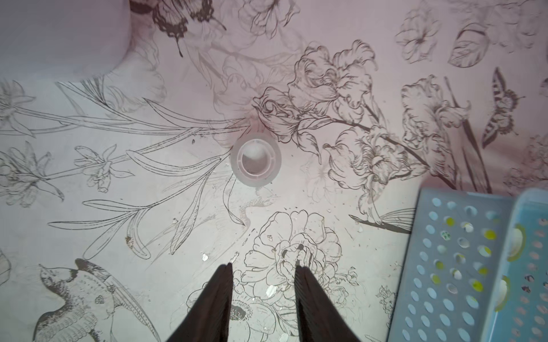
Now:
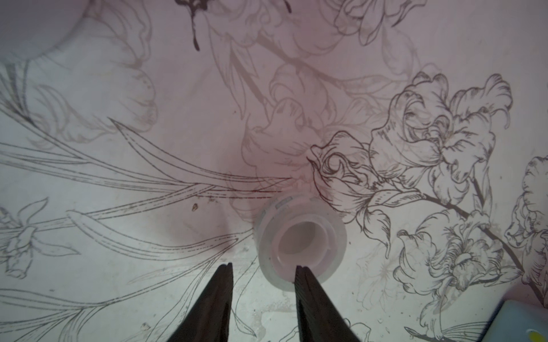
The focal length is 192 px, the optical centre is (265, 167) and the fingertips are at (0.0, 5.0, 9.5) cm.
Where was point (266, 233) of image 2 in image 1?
[236, 150]
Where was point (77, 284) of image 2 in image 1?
[134, 194]
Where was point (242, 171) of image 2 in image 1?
[216, 117]
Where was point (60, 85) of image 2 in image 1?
[118, 84]
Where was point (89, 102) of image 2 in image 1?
[132, 91]
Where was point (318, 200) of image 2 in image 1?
[264, 129]
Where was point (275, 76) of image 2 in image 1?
[224, 63]
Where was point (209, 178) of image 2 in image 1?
[198, 123]
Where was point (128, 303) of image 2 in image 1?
[163, 205]
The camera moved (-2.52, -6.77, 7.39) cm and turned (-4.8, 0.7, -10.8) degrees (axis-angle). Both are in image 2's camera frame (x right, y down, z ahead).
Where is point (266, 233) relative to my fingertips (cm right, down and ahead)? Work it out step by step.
In image 1: (236, 150)
Lens distortion: small
Corrected for the turn = (236, 150) rotated by (4.8, -0.7, 10.8) degrees = (239, 128)
Shift in y = 128 - 233 = -105 px
Pixels from centre = 128 - 167 = -39 px
Depth = (focal length × move down - pixels from centre × move ahead) / shift = (192 × (-6.77) - (-39) × 7.39) / (-105) = (-1299.84 - (-288.21)) / (-105) = -1011.63 / (-105) = 9.6 cm
Right of the camera ≈ 0.1 cm
Down from the camera ≈ 3.1 cm
Offset = (right, down, depth) - fingertips = (0.1, 3.1, 9.6) - (0.0, 5.0, 9.5) = (0.1, -1.9, 0.1) cm
Is that point where the fingertips would close? maybe
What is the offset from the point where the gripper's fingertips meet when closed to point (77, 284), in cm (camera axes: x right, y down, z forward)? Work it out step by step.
In image 1: (134, 194)
Lens distortion: small
Corrected for the turn = (134, 194) rotated by (4.8, -0.7, 10.8) degrees = (130, 153)
Shift in y = 153 - 284 = -131 px
Pixels from centre = 153 - 167 = -14 px
Depth = (focal length × move down - pixels from centre × move ahead) / shift = (192 × (-6.77) - (-14) × 7.39) / (-131) = (-1299.84 - (-103.46)) / (-131) = -1196.38 / (-131) = 9.1 cm
Right of the camera ≈ -8.9 cm
Down from the camera ≈ 5.3 cm
Offset = (right, down, depth) - fingertips = (-8.9, 5.3, 9.1) - (0.0, 5.0, 9.5) = (-8.9, 0.3, -0.4) cm
Is that point where the fingertips would close? no
